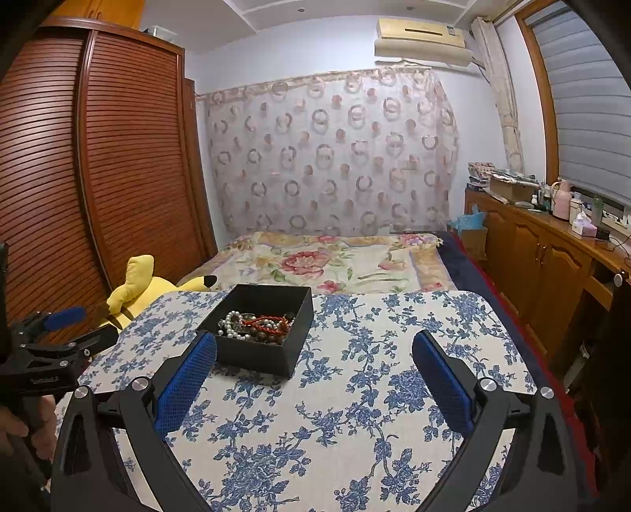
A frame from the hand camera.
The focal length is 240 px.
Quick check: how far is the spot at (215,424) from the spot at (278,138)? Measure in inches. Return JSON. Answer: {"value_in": 86.5}
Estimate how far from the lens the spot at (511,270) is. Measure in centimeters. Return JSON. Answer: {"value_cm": 121.2}
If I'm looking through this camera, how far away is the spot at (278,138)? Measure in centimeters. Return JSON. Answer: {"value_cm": 195.5}
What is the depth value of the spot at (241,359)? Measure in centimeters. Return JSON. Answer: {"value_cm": 28.3}
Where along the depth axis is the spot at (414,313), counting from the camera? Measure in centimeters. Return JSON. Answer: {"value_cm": 35.8}
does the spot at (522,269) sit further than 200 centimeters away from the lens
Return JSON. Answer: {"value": false}
